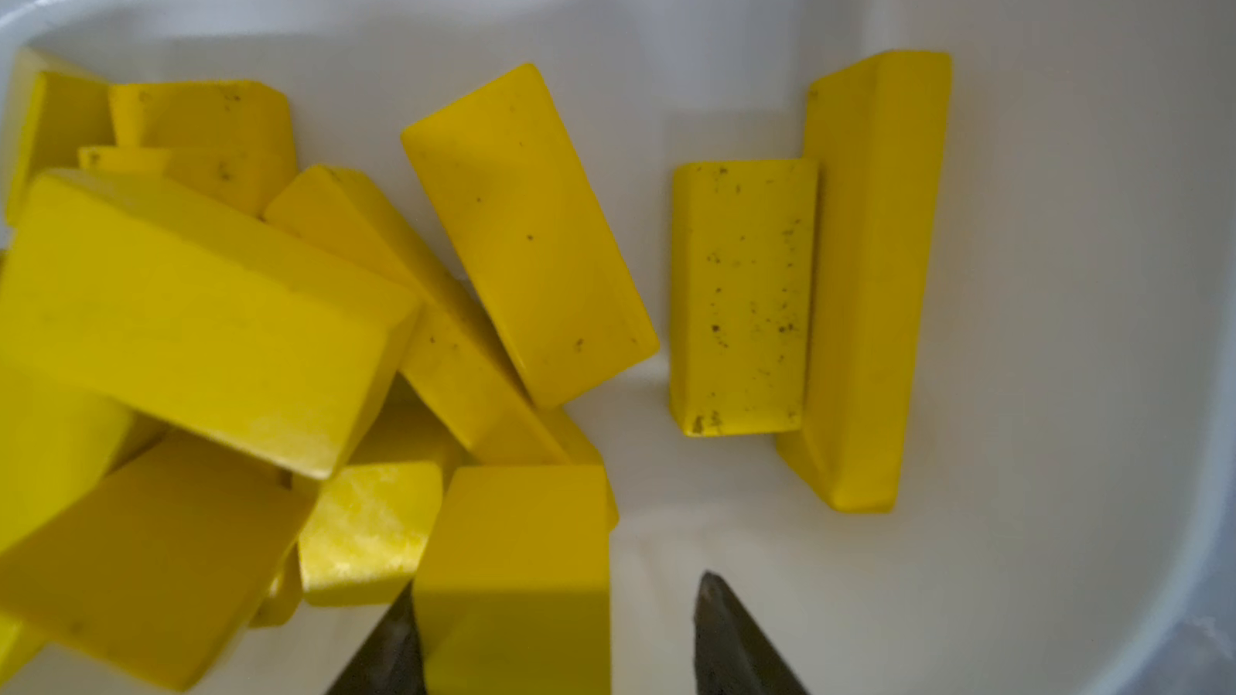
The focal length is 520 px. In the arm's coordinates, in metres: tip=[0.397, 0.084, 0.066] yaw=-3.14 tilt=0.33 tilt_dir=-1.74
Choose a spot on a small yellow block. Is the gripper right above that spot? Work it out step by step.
Small yellow block: at (514, 594)
Where the gripper would land: (570, 605)
Offset right in the image ~ -0.009 m
Offset up in the image ~ 0.014 m
Image right, in the arm's axes = (cos(yaw), sin(yaw)) = (cos(-3.14), sin(-3.14)) = (-1.000, -0.002)
Image up, in the arm's axes = (-sin(yaw), cos(yaw)) = (0.002, -1.000)
Move = offset right * image right + offset up * image up = -0.009 * (-1.000, -0.002) + 0.014 * (0.002, -1.000) = (0.009, -0.014) m
Target = tip + move = (0.397, 0.084) + (0.009, -0.014) = (0.406, 0.070) m
Length of the move = sqrt(0.009**2 + (-0.014)**2) = 0.017 m
Lined up (within 0.02 m)? 0.017 < 0.02, so yes
